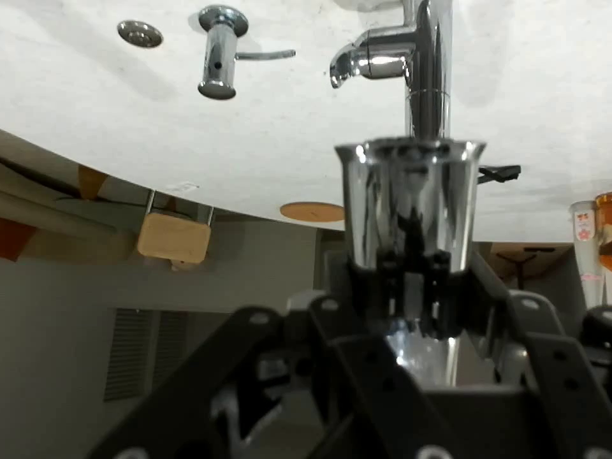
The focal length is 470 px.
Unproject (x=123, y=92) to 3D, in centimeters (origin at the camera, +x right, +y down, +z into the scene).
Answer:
(-25.4, -19.2, 65.8)

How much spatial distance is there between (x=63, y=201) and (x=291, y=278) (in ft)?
9.161

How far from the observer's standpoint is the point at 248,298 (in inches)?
238.99

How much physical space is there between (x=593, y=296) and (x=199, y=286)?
5588mm

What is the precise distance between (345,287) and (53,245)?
18.605 feet

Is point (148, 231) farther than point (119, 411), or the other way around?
point (119, 411)

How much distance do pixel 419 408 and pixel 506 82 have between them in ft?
1.925

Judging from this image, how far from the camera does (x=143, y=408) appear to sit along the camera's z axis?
8.9 centimetres

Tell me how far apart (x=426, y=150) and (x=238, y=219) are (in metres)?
6.289

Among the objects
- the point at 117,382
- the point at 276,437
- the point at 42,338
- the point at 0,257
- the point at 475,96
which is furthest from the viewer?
the point at 276,437

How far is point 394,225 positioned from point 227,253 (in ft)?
20.401

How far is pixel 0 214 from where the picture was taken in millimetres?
3914

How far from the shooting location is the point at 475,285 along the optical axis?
14.4cm

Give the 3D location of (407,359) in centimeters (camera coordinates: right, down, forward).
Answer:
(3.3, 4.2, 15.0)

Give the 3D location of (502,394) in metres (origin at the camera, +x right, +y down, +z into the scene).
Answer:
(0.040, 0.033, 0.094)

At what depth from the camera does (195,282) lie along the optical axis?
6230 millimetres

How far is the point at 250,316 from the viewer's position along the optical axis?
0.117 meters

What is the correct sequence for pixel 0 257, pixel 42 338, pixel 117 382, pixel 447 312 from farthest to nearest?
pixel 117 382, pixel 42 338, pixel 0 257, pixel 447 312

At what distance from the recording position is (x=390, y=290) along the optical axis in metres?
0.147

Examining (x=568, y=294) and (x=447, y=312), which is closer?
(x=447, y=312)

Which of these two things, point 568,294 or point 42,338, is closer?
point 568,294

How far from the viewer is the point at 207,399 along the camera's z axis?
0.297 feet

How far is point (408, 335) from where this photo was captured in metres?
0.149
